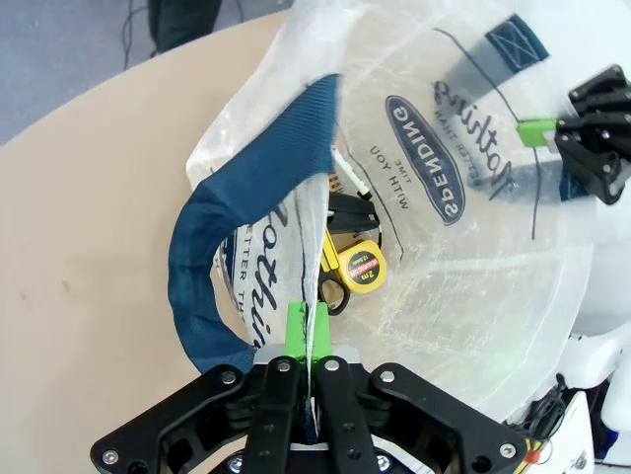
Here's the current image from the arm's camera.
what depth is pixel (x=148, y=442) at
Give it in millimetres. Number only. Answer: 71
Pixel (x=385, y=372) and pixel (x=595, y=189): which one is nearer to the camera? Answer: pixel (x=385, y=372)
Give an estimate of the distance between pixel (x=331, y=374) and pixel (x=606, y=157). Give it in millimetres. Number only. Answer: 218
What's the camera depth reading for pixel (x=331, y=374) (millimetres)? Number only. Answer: 98
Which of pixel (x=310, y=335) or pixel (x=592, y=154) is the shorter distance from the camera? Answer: pixel (x=310, y=335)
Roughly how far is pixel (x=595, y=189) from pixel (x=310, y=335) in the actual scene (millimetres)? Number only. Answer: 205
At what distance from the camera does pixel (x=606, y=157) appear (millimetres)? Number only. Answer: 166
